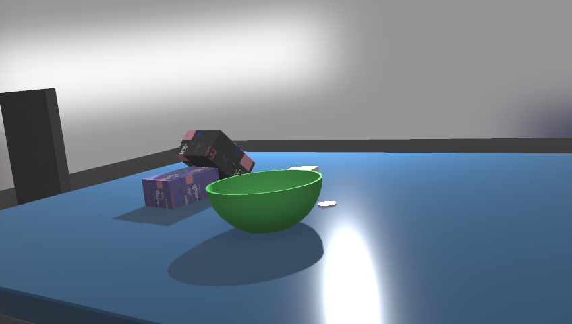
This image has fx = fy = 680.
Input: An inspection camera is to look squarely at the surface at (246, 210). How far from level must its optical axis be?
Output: around 20°
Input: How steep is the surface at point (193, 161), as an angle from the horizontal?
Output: around 44°
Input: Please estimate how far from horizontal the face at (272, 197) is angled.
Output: around 81°
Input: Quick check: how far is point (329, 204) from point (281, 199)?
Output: around 14.5 centimeters
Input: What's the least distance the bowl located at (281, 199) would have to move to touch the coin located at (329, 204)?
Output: around 4.1 centimeters
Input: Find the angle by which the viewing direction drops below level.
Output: around 9°
